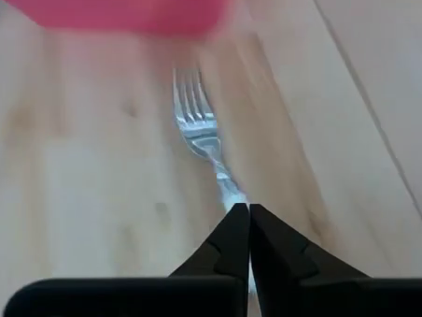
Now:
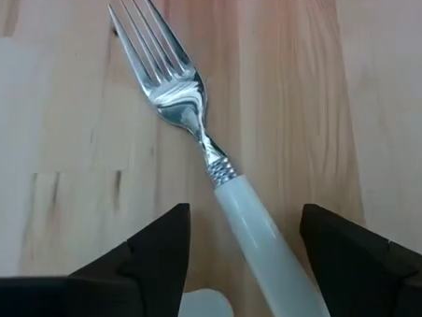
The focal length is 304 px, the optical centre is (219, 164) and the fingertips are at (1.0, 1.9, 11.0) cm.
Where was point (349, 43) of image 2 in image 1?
[280, 79]
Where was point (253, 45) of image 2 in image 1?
[224, 99]
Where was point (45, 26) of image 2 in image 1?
[86, 121]
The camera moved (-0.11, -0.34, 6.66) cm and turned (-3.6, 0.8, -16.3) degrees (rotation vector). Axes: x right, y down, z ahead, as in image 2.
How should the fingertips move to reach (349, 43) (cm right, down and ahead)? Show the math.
In image 1: (280, 79)
Lens distortion: small
Without the rotation = (280, 79) rotated by (3.6, -0.8, 16.3) degrees = (301, 79)
Disparity in x = 301 - 349 = -48 px
Pixels from centre = 301 - 219 = 82 px
Depth = (focal length * move right - pixels from centre * move ahead) / disparity = (304 * (-0.11) - 82 * 6.66) / (-48) = (-33.44 - 546.12) / (-48) = -579.56 / (-48) = 12.1 cm
Right of the camera = (x - centre x) * depth / focal length = (349 - 219) * 12.1 / 304 = 5.2 cm
Down from the camera = (y - centre y) * depth / focal length = (43 - 164) * 12.1 / 304 = -4.8 cm
Offset = (right, down, depth) - fingertips = (5.2, -4.8, 12.1) - (1.0, 1.9, 11.0) = (4.2, -6.7, 1.1) cm
Between the fingers? no
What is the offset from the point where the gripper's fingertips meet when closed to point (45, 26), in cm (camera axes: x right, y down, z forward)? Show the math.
In image 1: (86, 121)
Lens distortion: small
Without the rotation = (86, 121) rotated by (3.6, -0.8, 16.3) degrees = (100, 64)
Disparity in x = 100 - 45 = 55 px
Pixels from centre = 100 - 219 = -119 px
Depth = (focal length * move right - pixels from centre * move ahead) / disparity = (304 * (-0.11) - (-119) * 6.66) / 55 = (-33.44 - (-792.54)) / 55 = 759.1 / 55 = 13.8 cm
Right of the camera ~ -8.0 cm
Down from the camera ~ -6.4 cm
Offset = (right, down, depth) - fingertips = (-8.0, -6.4, 13.8) - (1.0, 1.9, 11.0) = (-9.0, -8.3, 2.8) cm
Between the fingers? no
